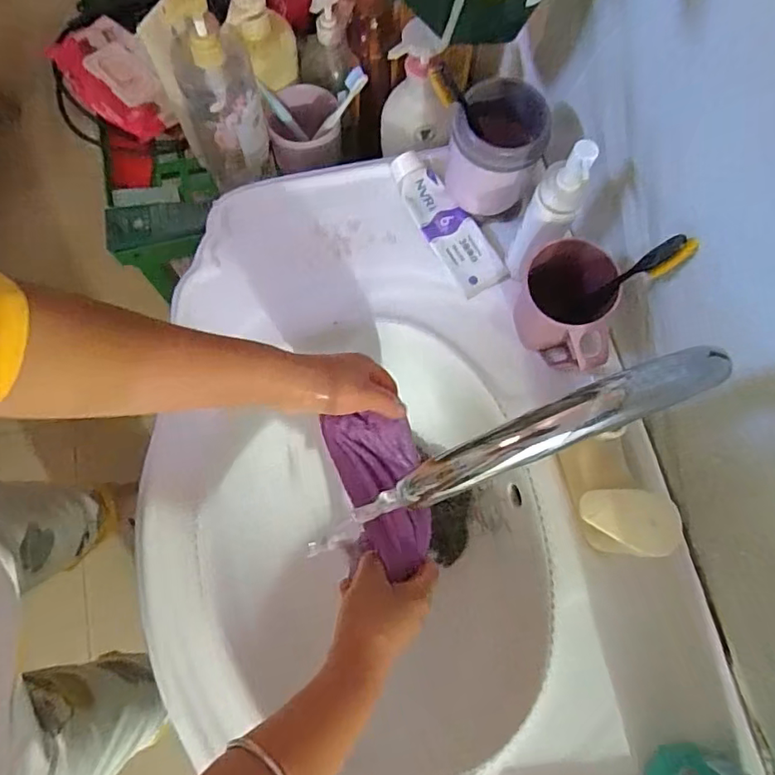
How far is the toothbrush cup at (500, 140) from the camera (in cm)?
53.9
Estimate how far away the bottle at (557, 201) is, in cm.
49.2
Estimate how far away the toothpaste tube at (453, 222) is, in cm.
58.3
